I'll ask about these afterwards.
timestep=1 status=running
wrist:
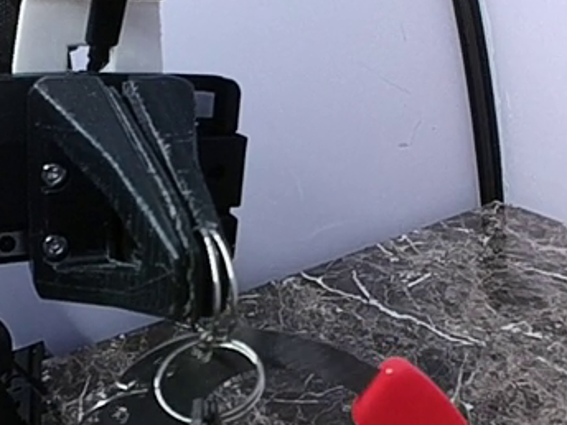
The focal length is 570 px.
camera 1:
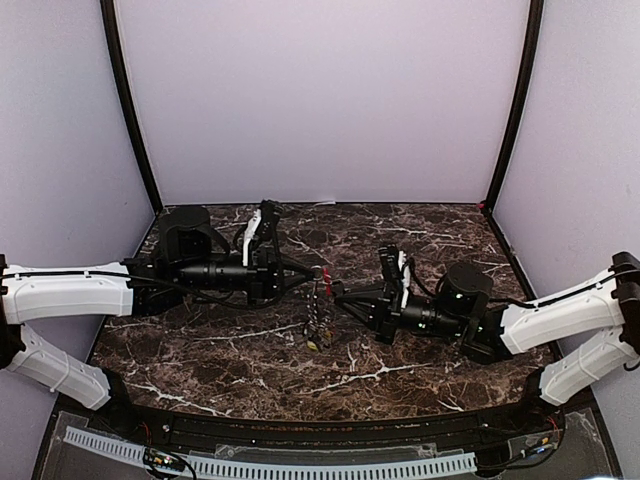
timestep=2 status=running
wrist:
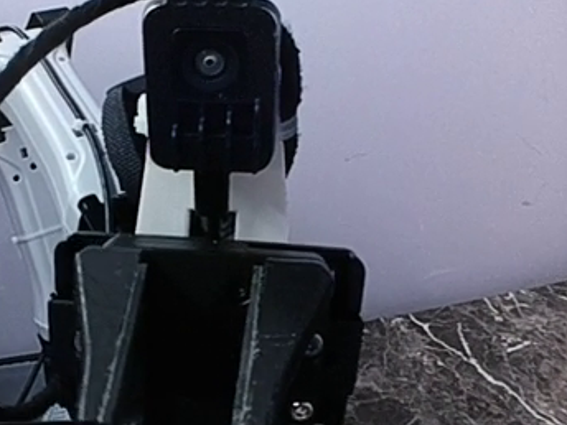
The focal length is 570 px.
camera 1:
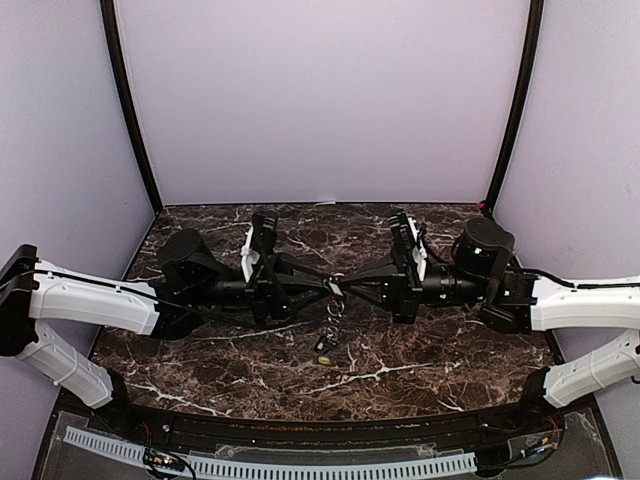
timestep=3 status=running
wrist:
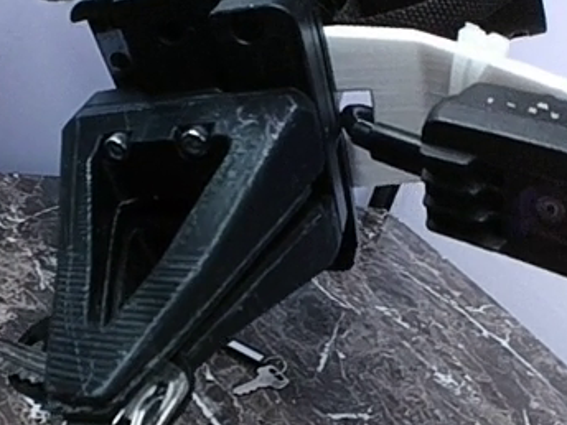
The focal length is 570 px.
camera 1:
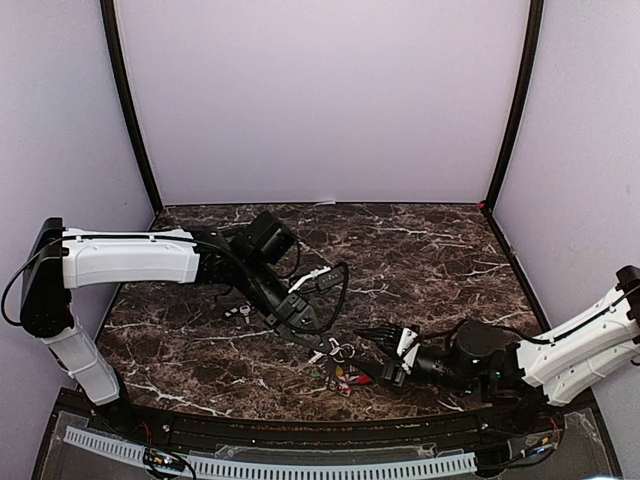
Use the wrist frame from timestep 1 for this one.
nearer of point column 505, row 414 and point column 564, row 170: point column 505, row 414
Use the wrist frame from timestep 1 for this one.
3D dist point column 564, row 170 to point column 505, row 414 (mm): 445
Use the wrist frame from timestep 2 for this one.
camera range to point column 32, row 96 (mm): 355
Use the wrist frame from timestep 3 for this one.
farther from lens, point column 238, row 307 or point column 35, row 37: point column 35, row 37
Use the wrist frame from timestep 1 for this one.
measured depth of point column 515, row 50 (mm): 757
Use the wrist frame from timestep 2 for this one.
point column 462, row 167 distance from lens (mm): 765
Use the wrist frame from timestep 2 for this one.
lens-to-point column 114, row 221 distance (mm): 289
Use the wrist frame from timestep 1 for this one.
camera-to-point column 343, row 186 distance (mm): 801
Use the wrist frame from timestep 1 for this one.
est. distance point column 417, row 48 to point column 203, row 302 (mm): 771
